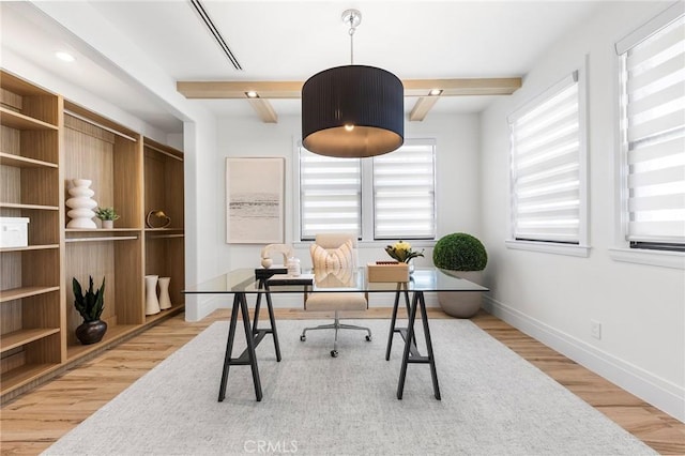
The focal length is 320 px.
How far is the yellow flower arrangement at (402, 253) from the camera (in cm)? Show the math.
Edges: (384, 248), (424, 256)
Real size ≈ 29.2 cm
Apparent size = √((424 - 384)² + (256 - 248)²) = 41 px
Distance from the camera = focal length × real size / apparent size = 320 × 29.2 / 41 = 227.9 cm
